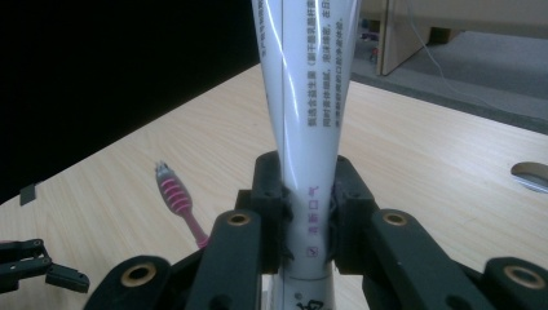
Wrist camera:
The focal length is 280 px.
Distance of the surface at (407, 54) from the lens? (in mm) Format: JSON
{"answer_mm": 1840}
Need to know if the surface at (363, 57) is further from the camera than the surface at (406, 163). Format: JSON
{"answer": true}
camera to the surface at (45, 159) distance pls
(in mm) Format: JSON
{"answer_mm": 506}
Camera distance of the surface at (304, 282)? (in mm) Format: JSON
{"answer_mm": 84}
Check: the surface at (142, 169) nearer than 200 mm to camera? Format: JSON
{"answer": false}
